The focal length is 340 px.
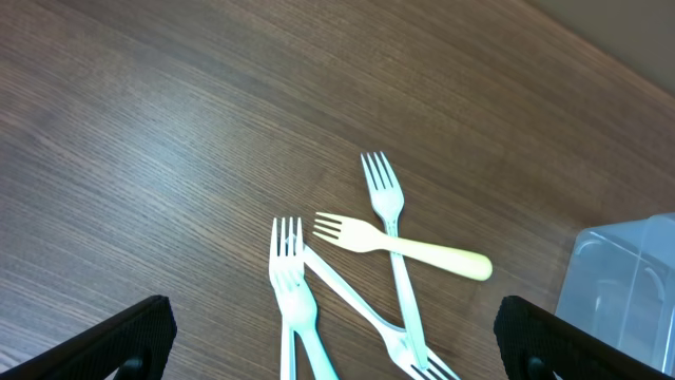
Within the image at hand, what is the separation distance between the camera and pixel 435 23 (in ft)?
1.121

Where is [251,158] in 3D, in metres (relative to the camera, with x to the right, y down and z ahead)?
(-0.071, -0.026, 0.281)

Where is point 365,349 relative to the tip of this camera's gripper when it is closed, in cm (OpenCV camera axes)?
(2.2, 9.0, 17.2)

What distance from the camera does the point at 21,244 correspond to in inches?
9.41

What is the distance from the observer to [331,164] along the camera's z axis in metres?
0.293

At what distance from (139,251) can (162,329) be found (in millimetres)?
190

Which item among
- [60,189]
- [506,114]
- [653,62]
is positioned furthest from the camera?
[653,62]

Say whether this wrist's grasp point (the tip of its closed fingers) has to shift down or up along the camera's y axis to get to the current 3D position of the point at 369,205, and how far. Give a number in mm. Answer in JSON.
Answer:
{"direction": "up", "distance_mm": 22}

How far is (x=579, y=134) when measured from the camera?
34.7 cm

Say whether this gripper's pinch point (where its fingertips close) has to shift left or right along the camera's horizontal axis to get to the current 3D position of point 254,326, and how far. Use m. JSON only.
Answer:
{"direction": "left", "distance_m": 0.062}

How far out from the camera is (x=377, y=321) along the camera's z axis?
0.872 ft

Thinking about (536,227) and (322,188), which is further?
(536,227)

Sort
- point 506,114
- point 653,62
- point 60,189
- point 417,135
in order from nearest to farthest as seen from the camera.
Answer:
point 60,189, point 417,135, point 506,114, point 653,62

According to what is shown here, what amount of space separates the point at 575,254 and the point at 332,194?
23.5 cm

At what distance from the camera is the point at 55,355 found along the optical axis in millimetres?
62

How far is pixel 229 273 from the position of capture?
0.853ft

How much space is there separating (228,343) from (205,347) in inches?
0.64

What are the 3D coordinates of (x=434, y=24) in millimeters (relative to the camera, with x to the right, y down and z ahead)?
(96, -167, 341)

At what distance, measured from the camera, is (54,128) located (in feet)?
0.847

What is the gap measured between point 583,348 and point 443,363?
0.232 meters

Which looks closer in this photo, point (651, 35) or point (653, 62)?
point (651, 35)

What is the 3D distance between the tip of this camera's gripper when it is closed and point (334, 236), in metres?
0.183

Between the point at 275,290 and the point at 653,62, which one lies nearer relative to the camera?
the point at 275,290

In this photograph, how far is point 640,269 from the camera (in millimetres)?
328

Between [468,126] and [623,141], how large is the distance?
17.9cm

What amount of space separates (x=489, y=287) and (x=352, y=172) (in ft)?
0.510

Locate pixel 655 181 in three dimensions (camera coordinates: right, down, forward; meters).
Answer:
(0.331, -0.011, 0.353)
